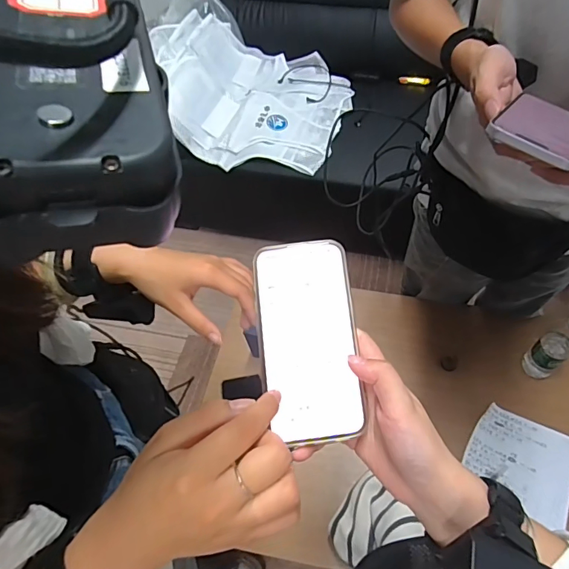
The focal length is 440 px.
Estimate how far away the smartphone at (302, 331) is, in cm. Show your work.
Edge pixels: (295, 242), (319, 444)
True size parallel to the image plane ≈ 15.1 cm
Apparent size = √((319 − 295)² + (444 − 242)²) = 203 px
Depth = focal length × true size ÷ apparent size = 440 × 15.1 ÷ 203 = 32.7 cm
